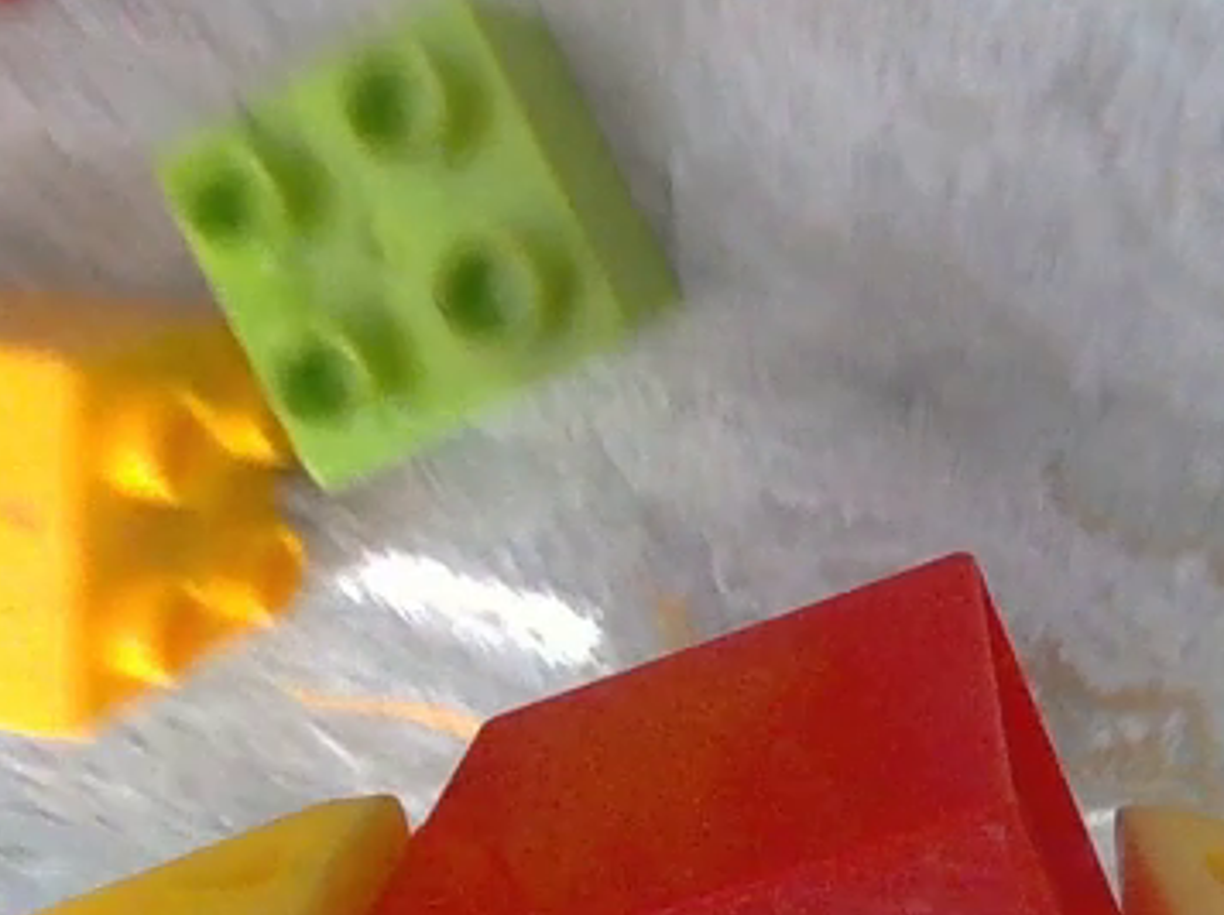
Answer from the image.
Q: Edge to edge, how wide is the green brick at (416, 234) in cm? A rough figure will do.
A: 4
